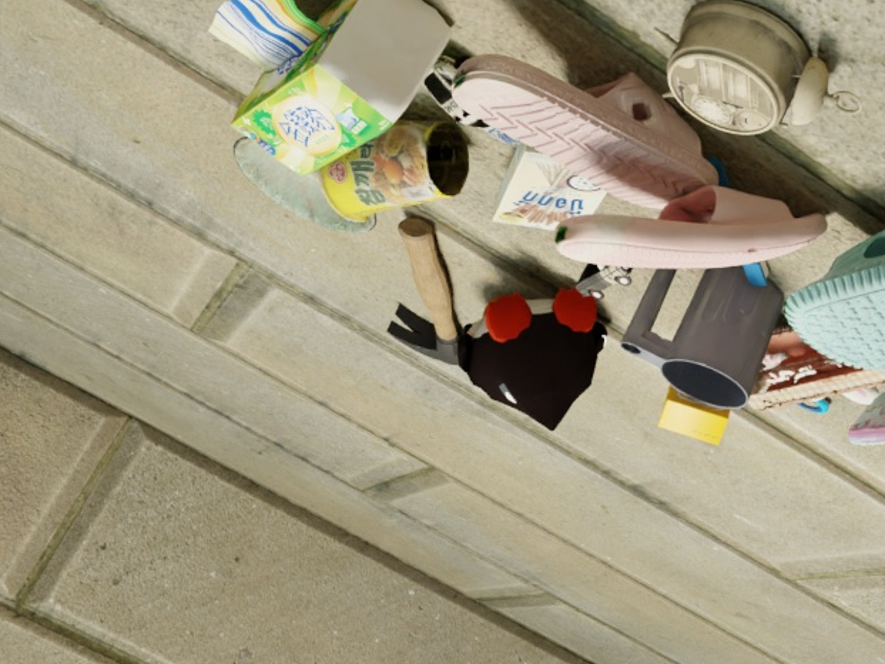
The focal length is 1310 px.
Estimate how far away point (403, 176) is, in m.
1.106
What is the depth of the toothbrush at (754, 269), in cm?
108.5
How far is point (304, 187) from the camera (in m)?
1.287
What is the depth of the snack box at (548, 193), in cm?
111.1
